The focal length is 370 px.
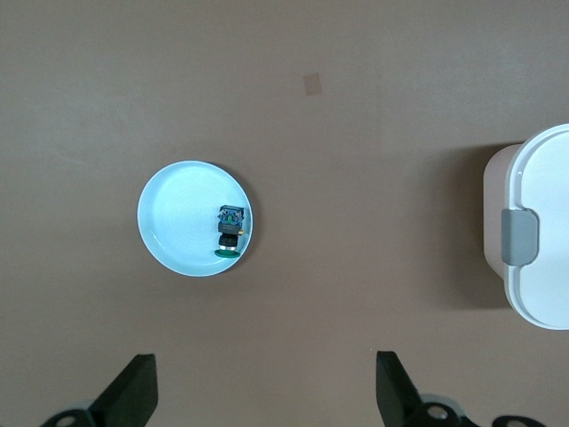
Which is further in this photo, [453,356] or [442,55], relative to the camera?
[453,356]

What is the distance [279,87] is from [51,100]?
14.43 inches

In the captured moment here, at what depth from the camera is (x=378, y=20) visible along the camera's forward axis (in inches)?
20.89

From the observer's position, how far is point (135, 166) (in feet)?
1.98

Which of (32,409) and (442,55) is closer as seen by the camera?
(442,55)

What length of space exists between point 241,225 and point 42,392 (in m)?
0.51

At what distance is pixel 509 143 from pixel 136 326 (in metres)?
0.67

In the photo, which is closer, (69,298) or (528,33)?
(528,33)

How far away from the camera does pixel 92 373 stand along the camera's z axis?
0.68m

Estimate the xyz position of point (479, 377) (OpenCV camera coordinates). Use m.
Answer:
(0.322, 0.271, 0.600)

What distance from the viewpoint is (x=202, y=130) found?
0.58 metres

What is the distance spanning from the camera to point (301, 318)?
617 millimetres

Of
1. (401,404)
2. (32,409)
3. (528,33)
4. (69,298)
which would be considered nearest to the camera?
(401,404)

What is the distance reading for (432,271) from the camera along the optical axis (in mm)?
581

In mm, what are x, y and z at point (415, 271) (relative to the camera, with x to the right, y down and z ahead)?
(208, 92, 584)

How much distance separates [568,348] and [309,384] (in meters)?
0.42

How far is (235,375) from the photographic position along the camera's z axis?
647mm

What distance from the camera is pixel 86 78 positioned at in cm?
58.8

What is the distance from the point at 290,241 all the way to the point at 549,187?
1.153ft

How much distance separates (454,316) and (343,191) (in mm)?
270

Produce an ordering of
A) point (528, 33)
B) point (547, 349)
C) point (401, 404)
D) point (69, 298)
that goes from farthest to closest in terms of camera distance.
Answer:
point (69, 298) > point (547, 349) > point (528, 33) > point (401, 404)

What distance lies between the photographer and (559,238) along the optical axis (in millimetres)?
410

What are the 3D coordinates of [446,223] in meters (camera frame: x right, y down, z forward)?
(0.250, 0.016, 0.567)
